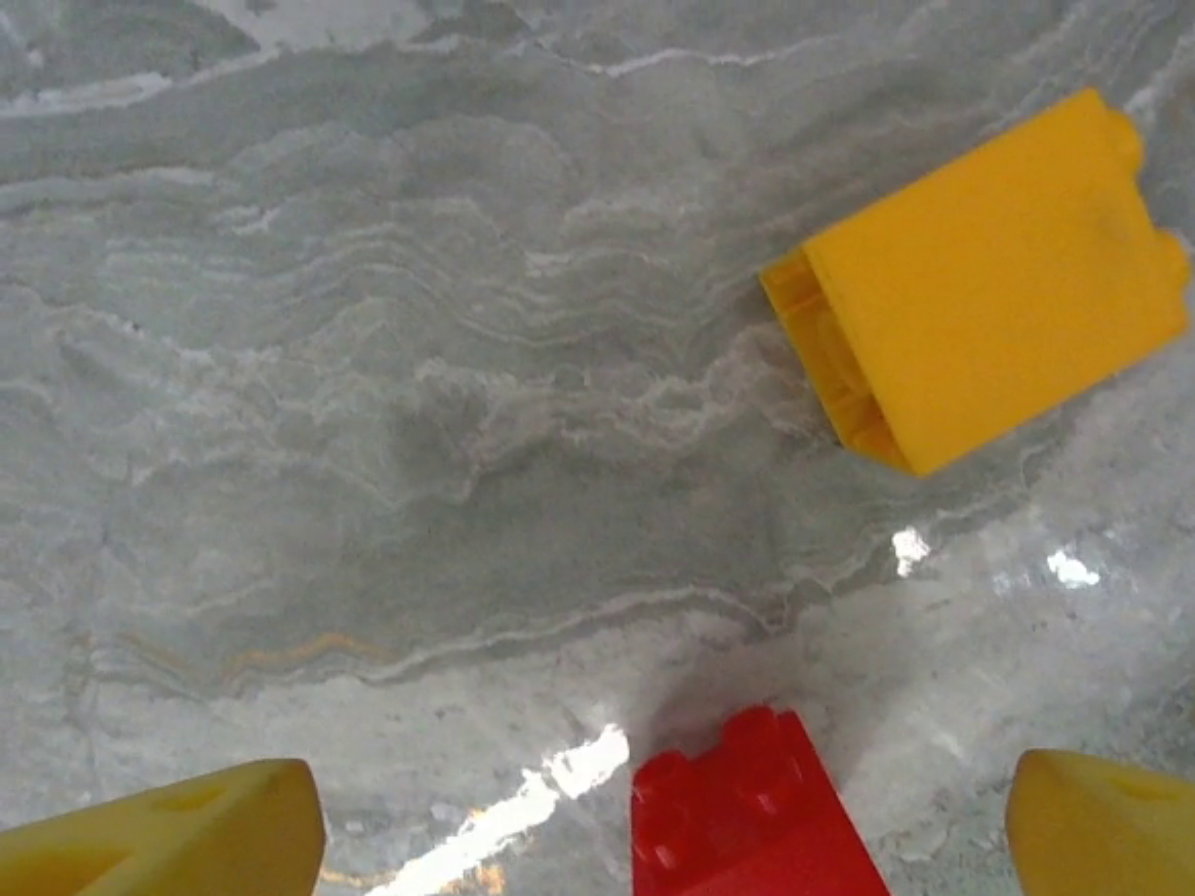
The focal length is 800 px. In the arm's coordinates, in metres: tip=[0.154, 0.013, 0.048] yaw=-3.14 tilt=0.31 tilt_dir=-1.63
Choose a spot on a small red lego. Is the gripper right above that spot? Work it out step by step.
Small red lego: pixel (759, 880)
Where the gripper would land: (661, 675)
Gap right in the image ≈ 0.012 m
Gap up in the image ≈ -0.017 m
Image right, in the arm's axes = (cos(yaw), sin(yaw)) = (cos(-3.14), sin(-3.14)) = (-1.000, -0.002)
Image up, in the arm's axes = (-sin(yaw), cos(yaw)) = (0.002, -1.000)
Move = gap right × image right + gap up × image up = 0.012 × (-1.000, -0.002) + (-0.017) × (0.002, -1.000) = (-0.012, 0.017) m
New position = tip + move = (0.154, 0.013) + (-0.012, 0.017) = (0.142, 0.030) m
Distance to move = √((-0.012)² + 0.017²) = 0.021 m
Lined up (within 0.02 m)? 0.021 ≥ 0.02, so no
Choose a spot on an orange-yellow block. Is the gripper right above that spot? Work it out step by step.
Orange-yellow block: pixel (1013, 277)
Where the gripper would land: (661, 675)
Gap right in the image ≈ 0.041 m
Gap up in the image ≈ 0.060 m
Image right, in the arm's axes = (cos(yaw), sin(yaw)) = (cos(-3.14), sin(-3.14)) = (-1.000, -0.002)
Image up, in the arm's axes = (-sin(yaw), cos(yaw)) = (0.002, -1.000)
Move = gap right × image right + gap up × image up = 0.041 × (-1.000, -0.002) + 0.060 × (0.002, -1.000) = (-0.041, -0.060) m
New position = tip + move = (0.154, 0.013) + (-0.041, -0.060) = (0.113, -0.047) m
Distance to move = √((-0.041)² + (-0.060)²) = 0.073 m
Lined up (within 0.02 m)? 0.073 ≥ 0.02, so no
